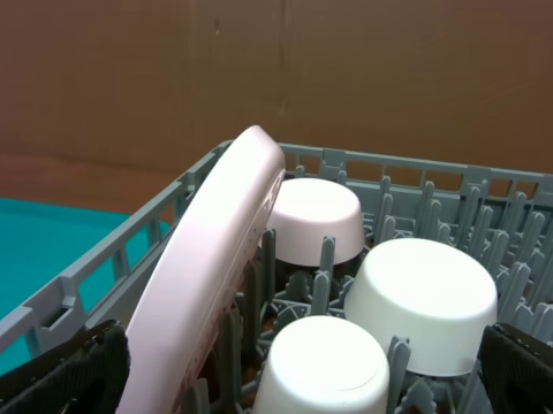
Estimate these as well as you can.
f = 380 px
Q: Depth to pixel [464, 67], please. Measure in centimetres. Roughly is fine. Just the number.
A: 49
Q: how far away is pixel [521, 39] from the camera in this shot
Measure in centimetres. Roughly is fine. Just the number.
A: 46
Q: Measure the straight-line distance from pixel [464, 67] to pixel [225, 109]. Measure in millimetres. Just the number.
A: 361
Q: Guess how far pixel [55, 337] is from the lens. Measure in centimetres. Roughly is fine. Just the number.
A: 24
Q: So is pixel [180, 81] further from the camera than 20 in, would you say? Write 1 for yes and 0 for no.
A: 1
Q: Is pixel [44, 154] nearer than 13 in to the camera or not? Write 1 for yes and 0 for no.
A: 0
